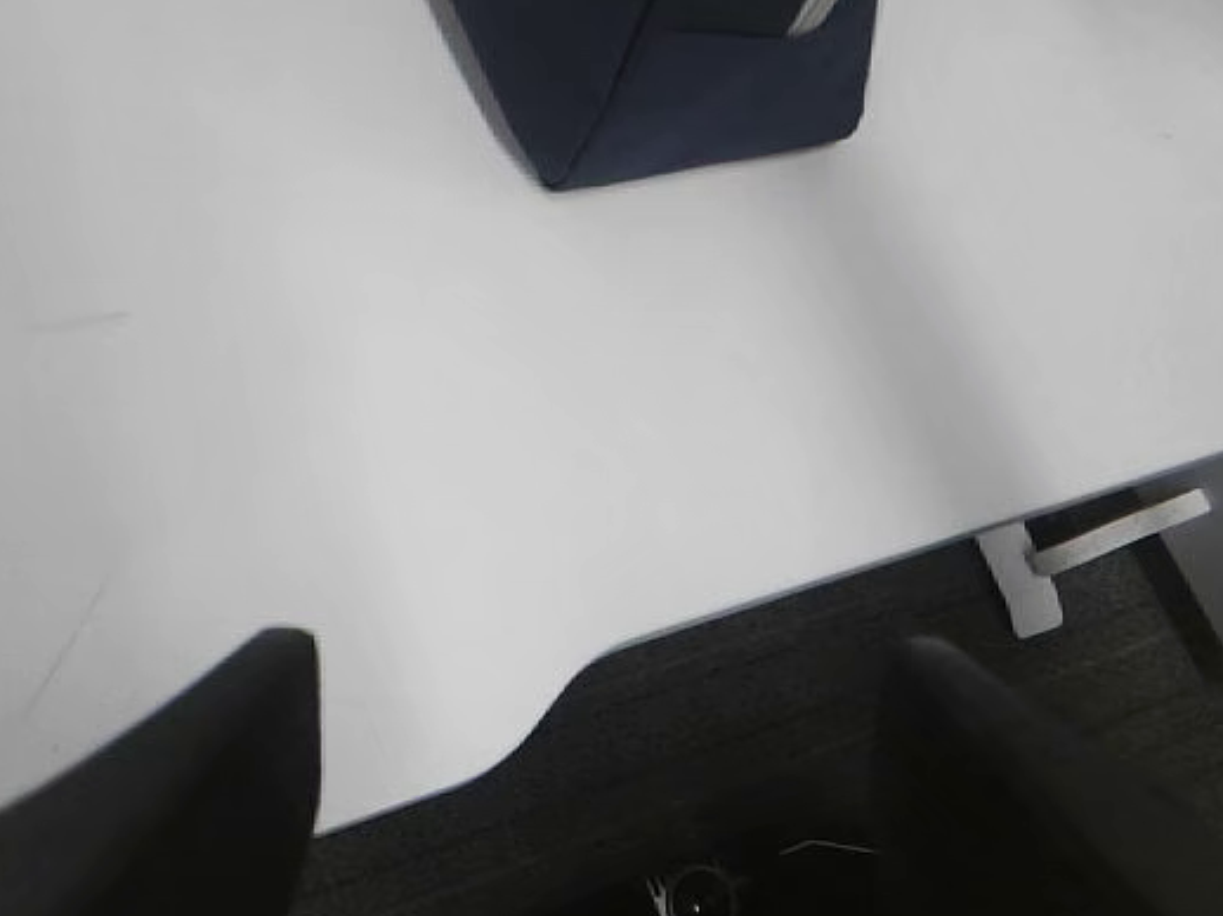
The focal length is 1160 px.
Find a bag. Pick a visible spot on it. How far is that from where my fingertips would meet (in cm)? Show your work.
Where the fingertips would meet: pixel (612, 764), depth: about 12.0 cm
Bag: pixel (662, 53), depth: about 37.0 cm
Forward = object depth - fingertip depth = 37.0 - 12.0 = 25.0 cm
Right of the fingertips: about 2.1 cm
Down from the fingertips: about -16.1 cm
Straight-line distance = sqrt(forward^2 + right^2 + down^2) = sqrt(25.0^2 + 2.1^2 + (-16.1)^2) = 29.8 cm
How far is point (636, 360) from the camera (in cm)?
41.7
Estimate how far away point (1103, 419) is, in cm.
44.2
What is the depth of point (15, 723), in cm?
33.4
